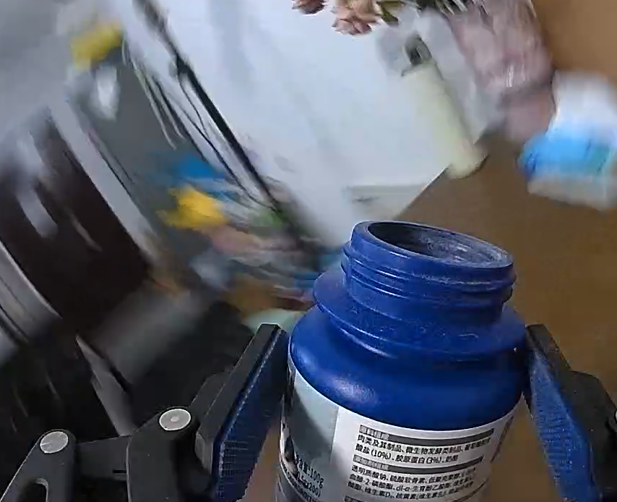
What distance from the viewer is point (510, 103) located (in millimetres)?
601

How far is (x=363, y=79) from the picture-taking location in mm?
1031

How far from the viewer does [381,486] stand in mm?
92

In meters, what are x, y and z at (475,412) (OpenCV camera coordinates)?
(0.035, 0.036, 0.088)

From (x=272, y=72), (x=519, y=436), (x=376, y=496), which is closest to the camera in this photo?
(x=376, y=496)

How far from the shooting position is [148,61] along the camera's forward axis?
239.4cm

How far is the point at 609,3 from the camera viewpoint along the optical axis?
0.380m

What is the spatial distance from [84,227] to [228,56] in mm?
2171

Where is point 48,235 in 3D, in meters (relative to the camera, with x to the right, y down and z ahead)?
(-2.053, -0.071, 3.041)

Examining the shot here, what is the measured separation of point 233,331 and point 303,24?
0.848 metres

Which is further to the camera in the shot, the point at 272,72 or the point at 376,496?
the point at 272,72

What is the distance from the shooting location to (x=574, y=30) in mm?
459

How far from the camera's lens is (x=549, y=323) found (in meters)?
0.338

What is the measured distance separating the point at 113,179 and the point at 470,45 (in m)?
2.872

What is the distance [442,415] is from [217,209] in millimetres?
2357

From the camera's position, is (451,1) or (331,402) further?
(451,1)

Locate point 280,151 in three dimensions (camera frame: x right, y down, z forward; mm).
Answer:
(-119, -398, 1776)

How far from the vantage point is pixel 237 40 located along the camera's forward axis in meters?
1.388

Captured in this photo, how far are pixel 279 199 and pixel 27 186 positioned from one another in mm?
2246

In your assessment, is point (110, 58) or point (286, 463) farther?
point (110, 58)

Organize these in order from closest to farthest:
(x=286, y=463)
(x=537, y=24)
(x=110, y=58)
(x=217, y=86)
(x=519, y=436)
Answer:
1. (x=286, y=463)
2. (x=519, y=436)
3. (x=537, y=24)
4. (x=217, y=86)
5. (x=110, y=58)

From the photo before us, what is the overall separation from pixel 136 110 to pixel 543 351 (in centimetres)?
283.8

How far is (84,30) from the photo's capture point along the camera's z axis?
2.432 metres
